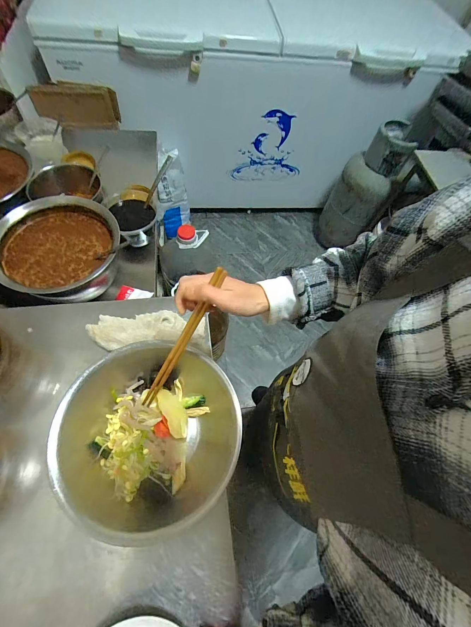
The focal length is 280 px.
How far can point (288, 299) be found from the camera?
15.26 inches

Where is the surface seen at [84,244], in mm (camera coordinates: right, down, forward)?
(-390, -179, 724)

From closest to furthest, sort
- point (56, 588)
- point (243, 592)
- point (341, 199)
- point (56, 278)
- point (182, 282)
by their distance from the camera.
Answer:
1. point (182, 282)
2. point (56, 588)
3. point (56, 278)
4. point (243, 592)
5. point (341, 199)

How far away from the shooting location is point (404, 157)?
4.359 feet

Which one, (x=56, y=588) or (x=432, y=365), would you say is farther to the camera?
(x=56, y=588)

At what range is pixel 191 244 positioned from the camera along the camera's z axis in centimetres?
111.3

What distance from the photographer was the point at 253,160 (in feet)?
5.082

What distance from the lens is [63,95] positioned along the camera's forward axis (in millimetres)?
1108

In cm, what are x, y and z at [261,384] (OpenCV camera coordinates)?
(13.0, 35.2, 138.6)

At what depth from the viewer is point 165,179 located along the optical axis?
1352mm

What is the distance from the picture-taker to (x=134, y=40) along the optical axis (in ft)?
3.313

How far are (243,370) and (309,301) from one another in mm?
1049

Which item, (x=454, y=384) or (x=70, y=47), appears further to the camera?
(x=70, y=47)

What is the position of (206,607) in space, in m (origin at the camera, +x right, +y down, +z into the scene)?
(-0.043, 0.439, 0.418)

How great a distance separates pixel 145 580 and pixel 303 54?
1.832 meters

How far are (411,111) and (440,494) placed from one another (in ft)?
6.362

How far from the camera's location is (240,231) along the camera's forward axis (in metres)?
1.862

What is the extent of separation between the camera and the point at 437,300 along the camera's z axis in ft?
0.744

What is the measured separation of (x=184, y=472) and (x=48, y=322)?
42.2cm

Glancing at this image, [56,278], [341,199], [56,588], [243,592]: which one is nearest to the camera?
[56,588]

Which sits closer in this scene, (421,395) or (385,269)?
(421,395)

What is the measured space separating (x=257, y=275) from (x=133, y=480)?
1407mm

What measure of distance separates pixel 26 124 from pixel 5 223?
26.06 inches
